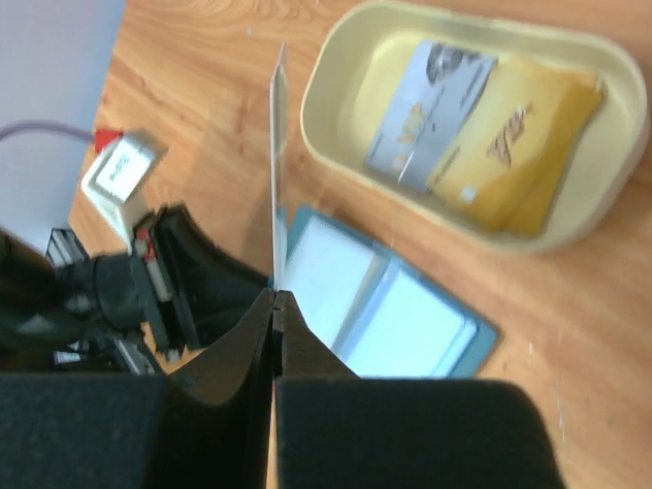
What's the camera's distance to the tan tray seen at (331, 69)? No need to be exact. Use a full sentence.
The distance between the lens and the tan tray seen at (331, 69) is 303 millimeters.

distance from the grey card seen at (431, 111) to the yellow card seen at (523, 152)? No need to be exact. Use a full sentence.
Going straight from the grey card seen at (431, 111) to the yellow card seen at (523, 152) covers 63 millimeters.

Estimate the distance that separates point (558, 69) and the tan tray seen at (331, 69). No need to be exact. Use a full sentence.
As the crow flies, point (558, 69) to the tan tray seen at (331, 69) is 137 millimeters.

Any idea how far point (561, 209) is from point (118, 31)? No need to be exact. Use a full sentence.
Point (118, 31) lies at a distance from point (561, 209) of about 603 millimeters.

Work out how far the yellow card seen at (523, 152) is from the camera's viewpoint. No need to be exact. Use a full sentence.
The distance from the camera to the yellow card seen at (523, 152) is 247 millimeters.

